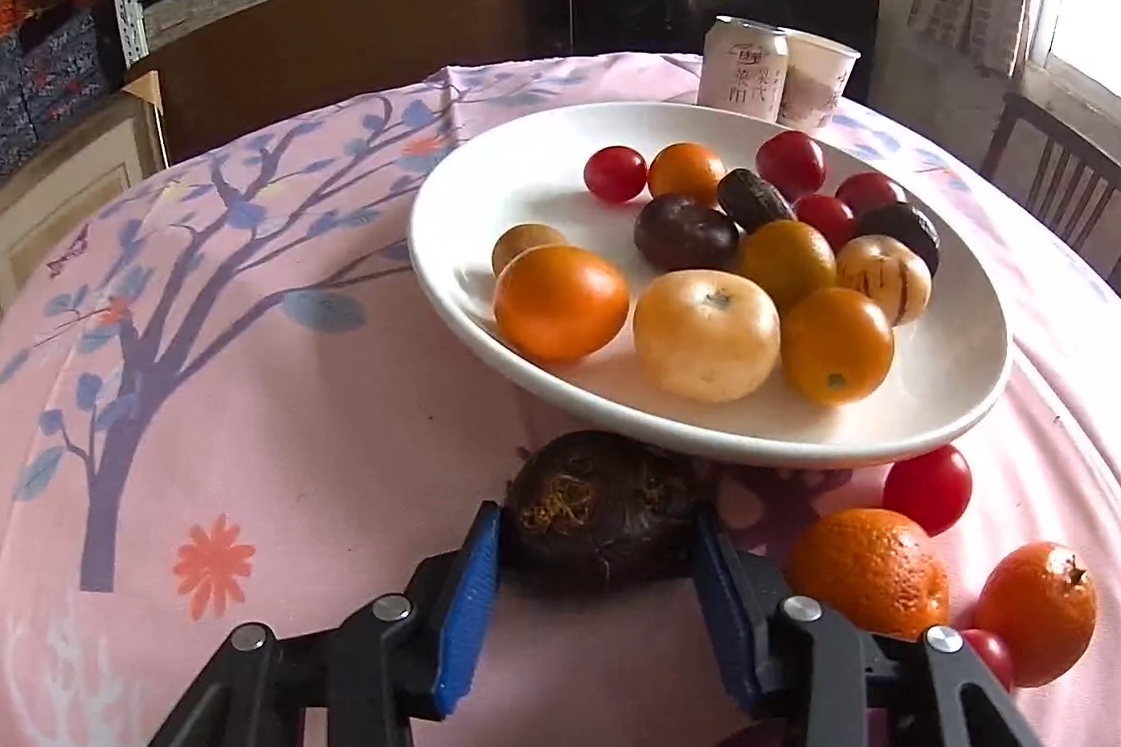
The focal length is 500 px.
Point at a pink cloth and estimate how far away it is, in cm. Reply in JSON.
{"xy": [229, 417], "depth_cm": 14.2}
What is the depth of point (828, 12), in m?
0.91
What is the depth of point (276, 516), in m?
0.12
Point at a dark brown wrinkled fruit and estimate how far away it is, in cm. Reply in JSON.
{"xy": [595, 508], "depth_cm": 10.6}
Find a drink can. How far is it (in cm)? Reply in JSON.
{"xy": [742, 76], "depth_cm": 28.9}
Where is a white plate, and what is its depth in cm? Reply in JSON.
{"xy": [523, 170], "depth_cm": 22.0}
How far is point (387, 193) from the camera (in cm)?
24.9
